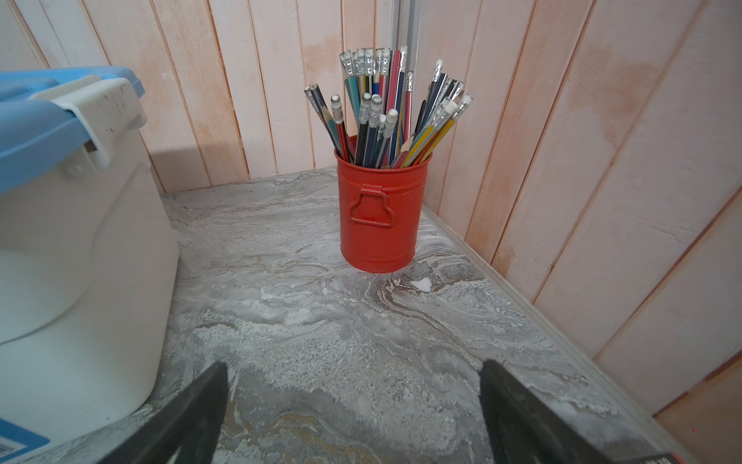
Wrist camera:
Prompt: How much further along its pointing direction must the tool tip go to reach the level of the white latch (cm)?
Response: 10.6 centimeters

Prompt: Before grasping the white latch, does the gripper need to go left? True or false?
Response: true

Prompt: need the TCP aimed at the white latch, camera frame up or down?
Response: up

